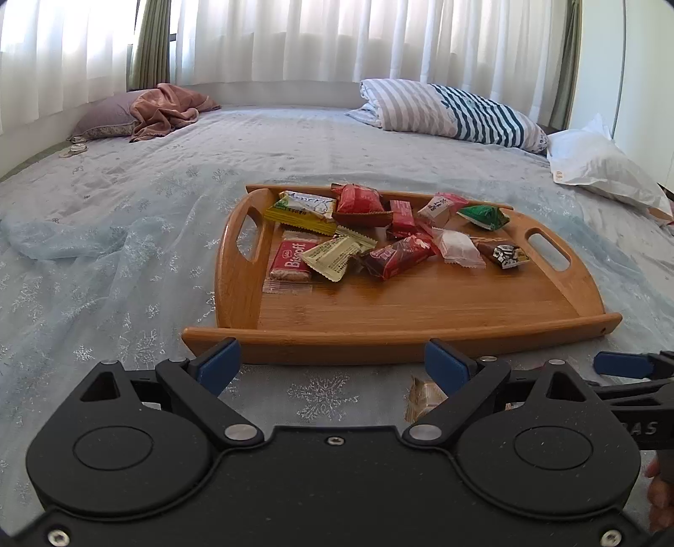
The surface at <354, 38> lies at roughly 49.7 inches from the camera.
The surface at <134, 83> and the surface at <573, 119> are 90.7 inches apart.
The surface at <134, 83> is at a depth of 41.5 inches.
